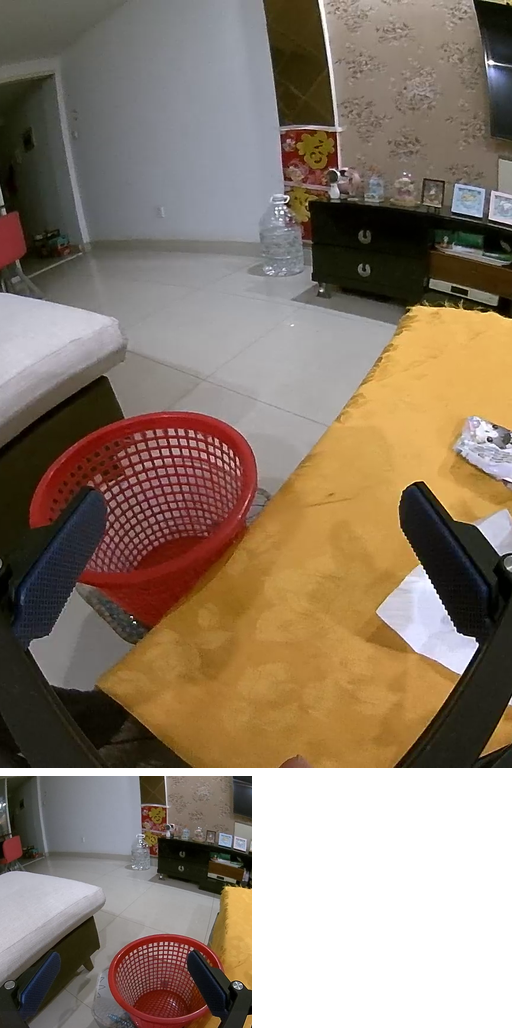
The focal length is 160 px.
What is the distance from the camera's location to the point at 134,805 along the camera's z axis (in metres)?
1.80

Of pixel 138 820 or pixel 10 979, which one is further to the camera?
pixel 138 820

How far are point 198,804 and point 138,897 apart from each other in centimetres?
125.8

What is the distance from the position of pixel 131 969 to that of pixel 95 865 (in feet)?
6.63

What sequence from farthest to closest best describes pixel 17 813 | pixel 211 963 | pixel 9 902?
pixel 17 813 → pixel 9 902 → pixel 211 963

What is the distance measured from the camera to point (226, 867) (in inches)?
47.86

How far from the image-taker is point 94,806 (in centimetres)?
211.2

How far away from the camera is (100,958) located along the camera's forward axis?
0.78 m

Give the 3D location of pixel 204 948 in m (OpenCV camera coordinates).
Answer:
(0.163, 0.095, 0.289)

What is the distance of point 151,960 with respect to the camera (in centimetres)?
35.8

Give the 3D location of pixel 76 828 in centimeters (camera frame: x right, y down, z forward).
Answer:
(-85.9, -130.9, 251.0)

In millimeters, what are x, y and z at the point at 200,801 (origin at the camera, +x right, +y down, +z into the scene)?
(820, -1112, 1359)

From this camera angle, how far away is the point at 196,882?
150.6cm

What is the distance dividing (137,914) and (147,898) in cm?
22.7

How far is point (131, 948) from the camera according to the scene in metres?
0.32

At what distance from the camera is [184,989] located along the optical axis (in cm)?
33.8

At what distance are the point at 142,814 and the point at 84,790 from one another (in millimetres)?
1130

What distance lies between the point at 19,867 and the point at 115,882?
181.1 centimetres

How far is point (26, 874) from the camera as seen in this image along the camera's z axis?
70.3 cm

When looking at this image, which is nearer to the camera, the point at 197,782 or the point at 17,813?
the point at 197,782

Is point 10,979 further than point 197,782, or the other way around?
point 197,782

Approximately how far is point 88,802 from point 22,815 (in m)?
2.55

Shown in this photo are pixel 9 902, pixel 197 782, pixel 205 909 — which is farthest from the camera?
pixel 197 782
